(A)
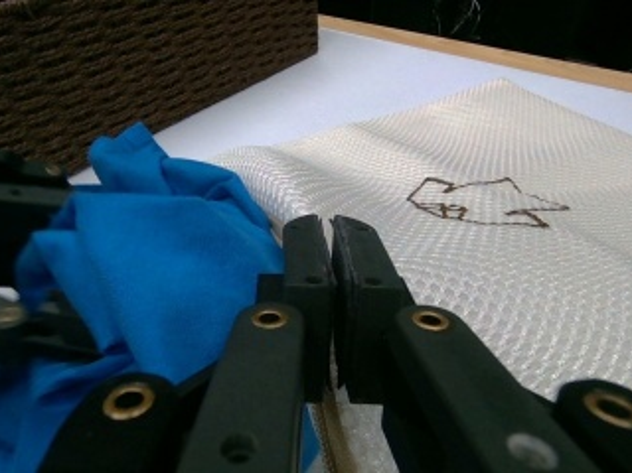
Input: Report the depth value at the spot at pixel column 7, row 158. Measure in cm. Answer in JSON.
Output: {"value_cm": 15.8}
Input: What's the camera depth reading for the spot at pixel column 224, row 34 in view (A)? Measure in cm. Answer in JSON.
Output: {"value_cm": 36.5}
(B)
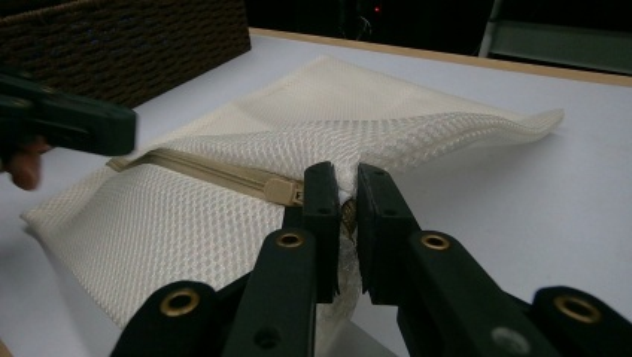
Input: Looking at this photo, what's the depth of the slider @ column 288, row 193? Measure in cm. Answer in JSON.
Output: {"value_cm": 12.4}
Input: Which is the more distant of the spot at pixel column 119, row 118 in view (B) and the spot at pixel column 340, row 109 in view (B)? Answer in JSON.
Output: {"value": "spot at pixel column 340, row 109 in view (B)"}
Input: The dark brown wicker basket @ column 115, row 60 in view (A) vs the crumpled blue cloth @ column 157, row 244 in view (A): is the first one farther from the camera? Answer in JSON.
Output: {"value": true}
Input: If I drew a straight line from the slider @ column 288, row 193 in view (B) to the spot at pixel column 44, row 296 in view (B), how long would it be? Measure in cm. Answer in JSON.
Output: {"value_cm": 19.7}
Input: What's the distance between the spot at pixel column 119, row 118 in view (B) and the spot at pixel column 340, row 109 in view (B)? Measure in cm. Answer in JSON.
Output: {"value_cm": 22.9}
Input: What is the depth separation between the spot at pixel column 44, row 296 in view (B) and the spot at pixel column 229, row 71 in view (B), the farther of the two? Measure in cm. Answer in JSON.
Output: {"value_cm": 26.2}
